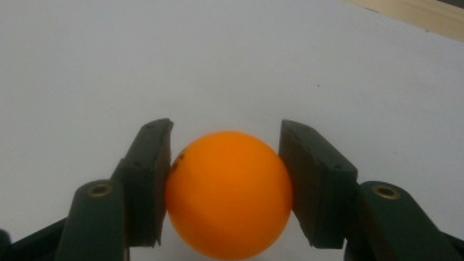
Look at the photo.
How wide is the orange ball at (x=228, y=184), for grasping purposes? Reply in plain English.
The width across the orange ball at (x=228, y=184) works out to 3.5 centimeters.
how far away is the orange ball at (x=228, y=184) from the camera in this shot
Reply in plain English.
In this image, the depth of the orange ball at (x=228, y=184) is roughly 7.5 centimeters.
